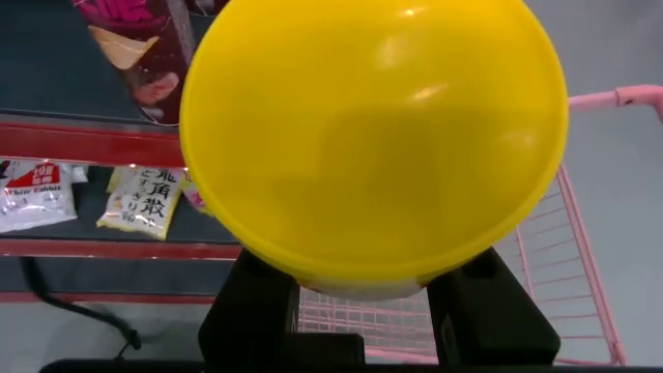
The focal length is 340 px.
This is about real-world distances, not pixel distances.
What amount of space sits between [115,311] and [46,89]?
3.193 feet

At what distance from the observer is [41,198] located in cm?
64.9

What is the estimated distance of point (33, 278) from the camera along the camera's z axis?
96.6 cm

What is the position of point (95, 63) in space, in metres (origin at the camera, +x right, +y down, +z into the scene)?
(-0.226, -0.123, 0.327)

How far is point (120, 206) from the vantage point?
663mm

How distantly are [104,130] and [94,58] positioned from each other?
86mm

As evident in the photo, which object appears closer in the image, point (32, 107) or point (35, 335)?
point (32, 107)

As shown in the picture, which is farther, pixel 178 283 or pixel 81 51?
pixel 178 283

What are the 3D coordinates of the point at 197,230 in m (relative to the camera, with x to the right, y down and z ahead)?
(-0.268, 0.083, 0.692)

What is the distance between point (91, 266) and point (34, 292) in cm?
14.1

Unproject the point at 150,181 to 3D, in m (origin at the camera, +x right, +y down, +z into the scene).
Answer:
(-0.362, -0.017, 0.689)

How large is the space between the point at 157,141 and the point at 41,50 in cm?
15.1

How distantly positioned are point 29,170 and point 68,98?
1.589 ft

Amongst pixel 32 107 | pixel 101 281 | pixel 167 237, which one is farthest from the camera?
pixel 101 281

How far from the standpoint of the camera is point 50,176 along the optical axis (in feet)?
2.142

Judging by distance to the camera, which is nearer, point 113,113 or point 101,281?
point 113,113

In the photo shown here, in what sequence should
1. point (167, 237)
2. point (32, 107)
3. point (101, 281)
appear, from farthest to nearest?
point (101, 281) > point (167, 237) > point (32, 107)

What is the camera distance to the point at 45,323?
101.9 centimetres

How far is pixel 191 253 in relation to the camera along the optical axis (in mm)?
696

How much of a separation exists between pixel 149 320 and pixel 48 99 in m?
0.954

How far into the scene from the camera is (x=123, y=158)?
1.063 ft

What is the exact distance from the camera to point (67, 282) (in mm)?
990

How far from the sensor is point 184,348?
1.050 metres
